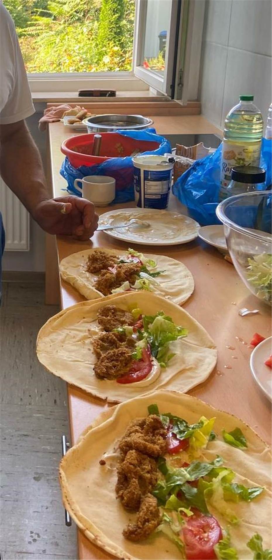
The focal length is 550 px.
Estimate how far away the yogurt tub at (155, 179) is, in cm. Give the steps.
Endpoints: (154, 155), (154, 209)
Physical size: about 15.5 cm
Size in the image = 209 - 155 = 54 px
Depth = focal length * physical size / size in the image = 550 * 15.5 / 54 = 157.9 cm
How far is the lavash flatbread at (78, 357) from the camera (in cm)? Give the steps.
Endpoints: (38, 360), (208, 334)
Physical size: about 30.6 cm
Size in the image = sqrt((208 - 38)^2 + (360 - 334)^2) = 172 px
Depth = focal length * physical size / size in the image = 550 * 30.6 / 172 = 97.8 cm
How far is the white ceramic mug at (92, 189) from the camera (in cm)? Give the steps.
Endpoints: (74, 187), (115, 187)
Physical size: about 12.1 cm
Size in the image = 115 - 74 = 41 px
Depth = focal length * physical size / size in the image = 550 * 12.1 / 41 = 162.3 cm
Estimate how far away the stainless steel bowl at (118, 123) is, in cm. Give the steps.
Endpoints: (83, 123), (152, 121)
Physical size: about 26.8 cm
Size in the image = sqrt((152 - 83)^2 + (123 - 121)^2) = 69 px
Depth = focal length * physical size / size in the image = 550 * 26.8 / 69 = 213.6 cm
